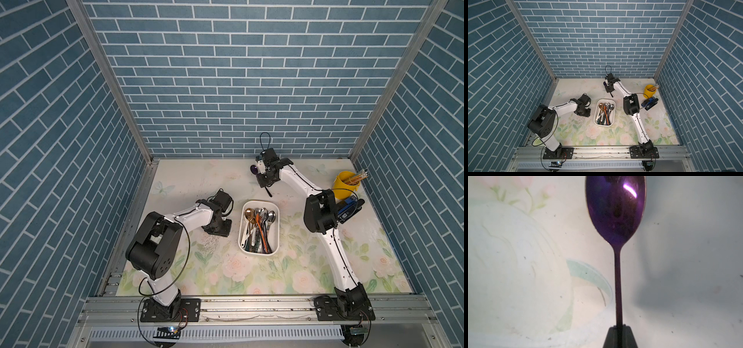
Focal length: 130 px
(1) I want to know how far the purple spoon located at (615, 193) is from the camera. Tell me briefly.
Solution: The depth of the purple spoon located at (615, 193) is 8.3 cm.
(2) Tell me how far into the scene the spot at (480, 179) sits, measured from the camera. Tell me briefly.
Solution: The spot at (480, 179) appears at a camera distance of 13.6 cm.
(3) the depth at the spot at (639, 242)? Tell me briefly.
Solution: From where the picture was taken, the spot at (639, 242) is about 12.2 cm away.
